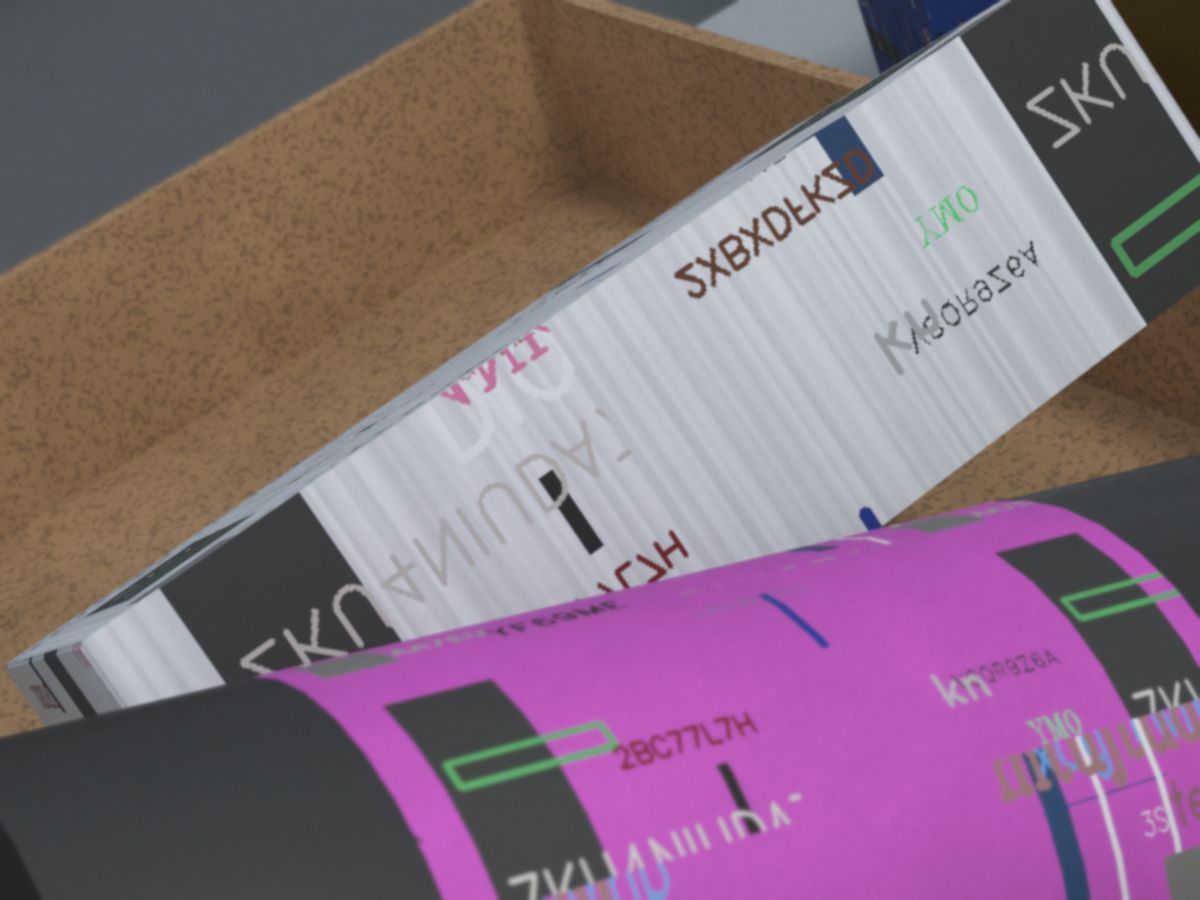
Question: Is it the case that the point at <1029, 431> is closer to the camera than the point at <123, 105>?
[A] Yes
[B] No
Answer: A

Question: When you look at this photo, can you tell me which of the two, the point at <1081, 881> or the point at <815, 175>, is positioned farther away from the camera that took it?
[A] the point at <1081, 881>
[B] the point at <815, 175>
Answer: B

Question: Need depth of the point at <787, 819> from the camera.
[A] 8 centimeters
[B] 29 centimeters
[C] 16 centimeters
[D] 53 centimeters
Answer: B

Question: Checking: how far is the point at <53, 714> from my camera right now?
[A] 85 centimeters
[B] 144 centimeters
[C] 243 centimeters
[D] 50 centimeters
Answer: D

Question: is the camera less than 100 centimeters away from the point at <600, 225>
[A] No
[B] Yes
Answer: B

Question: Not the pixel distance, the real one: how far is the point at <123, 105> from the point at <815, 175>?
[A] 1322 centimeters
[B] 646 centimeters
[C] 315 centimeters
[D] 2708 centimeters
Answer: C

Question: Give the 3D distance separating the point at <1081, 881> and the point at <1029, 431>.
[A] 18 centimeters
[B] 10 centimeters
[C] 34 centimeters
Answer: C

